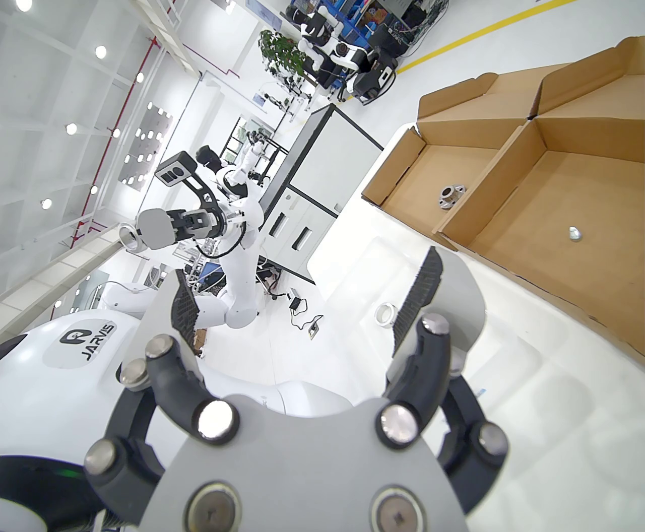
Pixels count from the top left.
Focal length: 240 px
1. Note to self: check how much farther pixel (197, 137) is from the camera than pixel (162, 179). No need to be exact.
389cm.
2. Note to self: check how much farther pixel (299, 77) is from the camera than pixel (382, 11). No need to be exact.
70cm.
3. Note to self: check how much farther pixel (313, 134) is from the camera than pixel (357, 348). No need to be exact.
42cm.
4. Quick one: depth of pixel (87, 387)? No need to be exact.
26cm.
5. How far would I have to move to get from pixel (357, 348) to pixel (162, 179) in a straight line? No need to be exact.
50cm.
6. Let me check the distance from pixel (299, 77) to pixel (197, 137). No need to be exact.
206cm.
